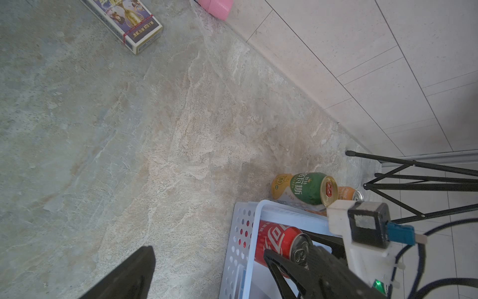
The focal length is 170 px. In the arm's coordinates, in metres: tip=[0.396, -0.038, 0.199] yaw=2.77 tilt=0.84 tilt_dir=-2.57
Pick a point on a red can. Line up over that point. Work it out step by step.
Red can: pixel (279, 238)
Going straight down, the gripper lands at: (164, 213)
Gap right in the picture ≈ 0.135 m
Gap up in the picture ≈ -0.031 m
Picture right, in the arm's axes = (cos(yaw), sin(yaw)) = (cos(2.77), sin(2.77)) = (-0.932, 0.363)
Picture up, in the arm's axes = (-sin(yaw), cos(yaw)) = (-0.363, -0.932)
Move = gap right × picture right + gap up × picture up = 0.135 × (-0.932, 0.363) + (-0.031) × (-0.363, -0.932) = (-0.115, 0.078) m
Goal = tip + move = (0.396, -0.038) + (-0.115, 0.078) = (0.281, 0.040) m
Length of the move = √((-0.115)² + 0.078²) = 0.139 m
Lined up before moving (within 0.02 m)? 0.139 ≥ 0.02, so no
